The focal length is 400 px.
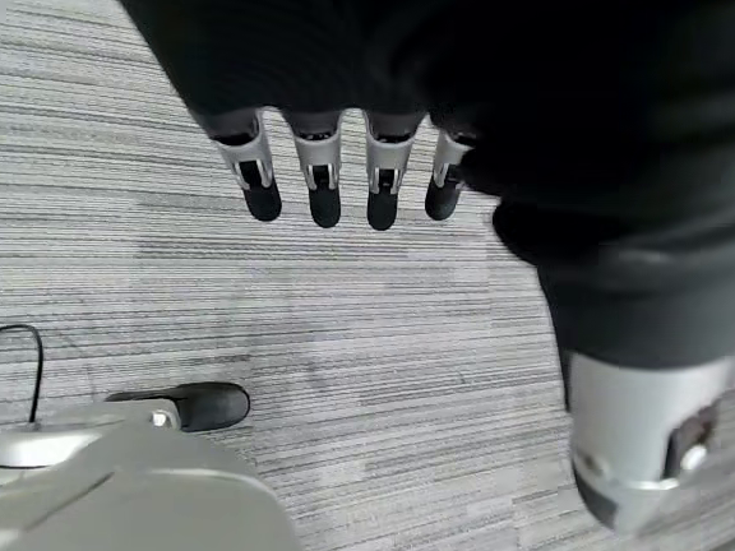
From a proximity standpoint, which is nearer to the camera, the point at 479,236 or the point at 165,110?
the point at 165,110

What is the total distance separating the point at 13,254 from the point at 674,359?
2.303 feet

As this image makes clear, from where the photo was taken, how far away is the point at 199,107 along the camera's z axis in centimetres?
9.0

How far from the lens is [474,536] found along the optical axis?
0.683 meters

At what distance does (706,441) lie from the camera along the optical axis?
70 millimetres

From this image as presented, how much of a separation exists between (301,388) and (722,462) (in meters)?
1.131

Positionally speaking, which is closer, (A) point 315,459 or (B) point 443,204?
(B) point 443,204

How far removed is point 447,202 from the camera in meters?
0.165

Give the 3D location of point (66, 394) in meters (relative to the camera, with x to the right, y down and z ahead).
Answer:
(-0.398, 0.159, 0.532)

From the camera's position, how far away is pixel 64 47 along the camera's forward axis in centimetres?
60.1

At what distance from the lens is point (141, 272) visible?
58.5 centimetres

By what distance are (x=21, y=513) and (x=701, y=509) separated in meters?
1.321

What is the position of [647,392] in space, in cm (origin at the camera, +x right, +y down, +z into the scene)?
(4.9, 2.0, 6.6)

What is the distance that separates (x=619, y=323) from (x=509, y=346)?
774mm

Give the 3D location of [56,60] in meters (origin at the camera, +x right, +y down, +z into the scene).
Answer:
(-0.433, -0.299, 0.595)

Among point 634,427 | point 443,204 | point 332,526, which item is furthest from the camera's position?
point 332,526

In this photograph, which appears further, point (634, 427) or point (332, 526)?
point (332, 526)

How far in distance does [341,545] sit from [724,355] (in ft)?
2.287

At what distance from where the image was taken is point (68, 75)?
0.597 m

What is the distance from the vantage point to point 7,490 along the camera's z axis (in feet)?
0.469

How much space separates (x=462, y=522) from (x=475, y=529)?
32 millimetres

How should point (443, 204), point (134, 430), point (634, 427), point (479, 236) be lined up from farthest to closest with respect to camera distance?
point (479, 236)
point (134, 430)
point (443, 204)
point (634, 427)

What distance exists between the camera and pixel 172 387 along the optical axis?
572 millimetres
